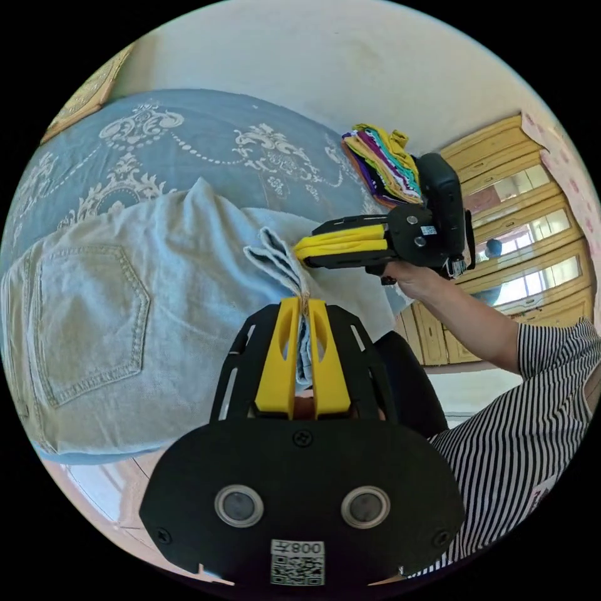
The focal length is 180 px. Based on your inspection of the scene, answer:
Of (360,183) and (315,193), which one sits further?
(360,183)

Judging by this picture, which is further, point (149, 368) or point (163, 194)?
point (163, 194)

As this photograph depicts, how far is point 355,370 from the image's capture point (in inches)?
2.95

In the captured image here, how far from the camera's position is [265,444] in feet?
0.15

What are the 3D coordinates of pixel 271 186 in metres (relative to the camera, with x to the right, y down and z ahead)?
(-0.086, -0.325, 0.409)

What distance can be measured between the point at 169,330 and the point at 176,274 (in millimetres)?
85

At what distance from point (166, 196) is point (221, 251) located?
15.1 centimetres

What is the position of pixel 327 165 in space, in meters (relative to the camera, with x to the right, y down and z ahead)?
(0.106, -0.611, 0.614)

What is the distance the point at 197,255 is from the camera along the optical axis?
250mm

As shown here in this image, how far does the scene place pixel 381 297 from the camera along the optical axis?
0.47 m

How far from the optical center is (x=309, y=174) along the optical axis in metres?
0.52

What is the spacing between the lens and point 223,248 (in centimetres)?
28.1

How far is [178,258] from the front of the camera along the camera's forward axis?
225 millimetres

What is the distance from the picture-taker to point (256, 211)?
328 mm

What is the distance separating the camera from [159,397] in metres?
0.17

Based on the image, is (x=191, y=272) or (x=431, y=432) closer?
(x=191, y=272)

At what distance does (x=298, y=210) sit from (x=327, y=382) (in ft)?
1.56

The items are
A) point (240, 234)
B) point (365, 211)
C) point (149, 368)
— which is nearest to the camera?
point (149, 368)

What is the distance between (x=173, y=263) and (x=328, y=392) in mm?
280

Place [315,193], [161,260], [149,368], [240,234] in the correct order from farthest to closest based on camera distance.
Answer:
[315,193] > [240,234] > [161,260] > [149,368]

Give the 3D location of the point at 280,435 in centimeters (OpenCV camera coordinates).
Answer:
(-0.8, 4.2, 4.8)

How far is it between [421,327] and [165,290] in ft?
7.62

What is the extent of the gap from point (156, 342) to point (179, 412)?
103 millimetres
